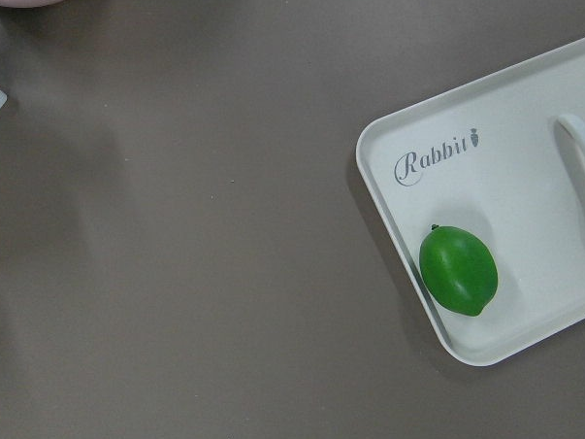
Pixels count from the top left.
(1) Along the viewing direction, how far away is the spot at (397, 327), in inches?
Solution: 14.5 inches
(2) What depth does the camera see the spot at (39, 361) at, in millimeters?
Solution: 348 millimeters
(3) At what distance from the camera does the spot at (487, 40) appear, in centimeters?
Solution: 42.4 centimeters
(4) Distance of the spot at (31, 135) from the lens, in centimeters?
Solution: 38.3 centimeters
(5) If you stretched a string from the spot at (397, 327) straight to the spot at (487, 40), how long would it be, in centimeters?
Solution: 28.0 centimeters
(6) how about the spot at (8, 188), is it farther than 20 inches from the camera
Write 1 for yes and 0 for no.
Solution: 0
